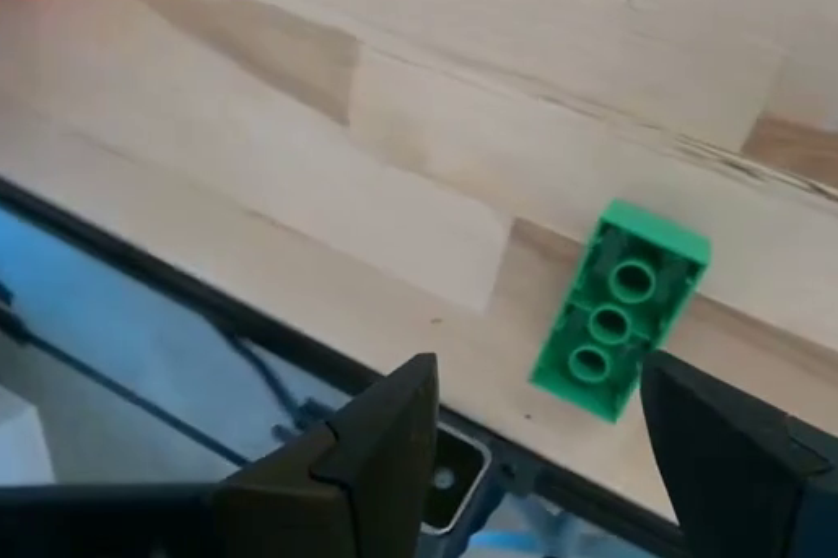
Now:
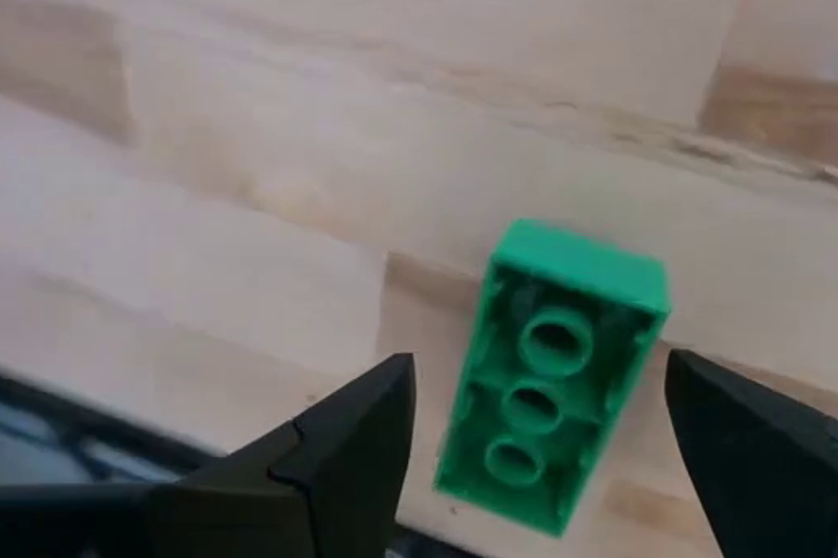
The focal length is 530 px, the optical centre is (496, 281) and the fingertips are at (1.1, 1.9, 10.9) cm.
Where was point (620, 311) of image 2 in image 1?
[678, 261]
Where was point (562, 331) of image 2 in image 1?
[638, 272]
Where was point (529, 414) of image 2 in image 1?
[606, 329]
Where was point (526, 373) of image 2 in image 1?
[608, 300]
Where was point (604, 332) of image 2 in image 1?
[663, 277]
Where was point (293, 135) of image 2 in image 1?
[464, 129]
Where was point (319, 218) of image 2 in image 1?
[470, 186]
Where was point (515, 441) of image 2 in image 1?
[593, 348]
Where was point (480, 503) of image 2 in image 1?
[560, 394]
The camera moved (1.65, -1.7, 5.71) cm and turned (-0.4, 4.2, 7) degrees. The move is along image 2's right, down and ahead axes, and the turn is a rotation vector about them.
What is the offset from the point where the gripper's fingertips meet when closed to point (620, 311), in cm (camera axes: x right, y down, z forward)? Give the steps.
In image 1: (678, 261)
Lens distortion: small
Corrected for the turn = (678, 261) rotated by (0.4, -4.2, -7) degrees = (632, 239)
Shift in y = 239 − 311 = -72 px
Pixels from centre = 239 − 281 = -42 px
Depth = (focal length × move down − pixels from centre × move ahead) / shift = (530 × (-1.7) − (-42) × 5.71) / (-72) = (-901 − (-239.82)) / (-72) = -661.18 / (-72) = 9.2 cm
Right of the camera = (x − centre x) × depth / focal length = (620 − 496) × 9.2 / 530 = 2.2 cm
Down from the camera = (y − centre y) × depth / focal length = (311 − 281) × 9.2 / 530 = 0.5 cm
From the fingertips = (right, down, depth) − fingertips = (2.2, 0.5, 9.2) − (1.1, 1.9, 10.9) = (1.1, -1.4, -1.7) cm
Between the fingers? no
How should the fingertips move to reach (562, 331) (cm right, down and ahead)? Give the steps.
In image 1: (638, 272)
Lens distortion: small
Corrected for the turn = (638, 272) rotated by (0.4, -4.2, -7) degrees = (595, 254)
Shift in y = 254 − 331 = -77 px
Pixels from centre = 254 − 281 = -27 px
Depth = (focal length × move down − pixels from centre × move ahead) / shift = (530 × (-1.7) − (-27) × 5.71) / (-77) = (-901 − (-154.17)) / (-77) = -746.83 / (-77) = 9.7 cm
Right of the camera = (x − centre x) × depth / focal length = (562 − 496) × 9.7 / 530 = 1.2 cm
Down from the camera = (y − centre y) × depth / focal length = (331 − 281) × 9.7 / 530 = 0.9 cm
From the fingertips = (right, down, depth) − fingertips = (1.2, 0.9, 9.7) − (1.1, 1.9, 10.9) = (0.1, -1.0, -1.2) cm
Between the fingers? maybe
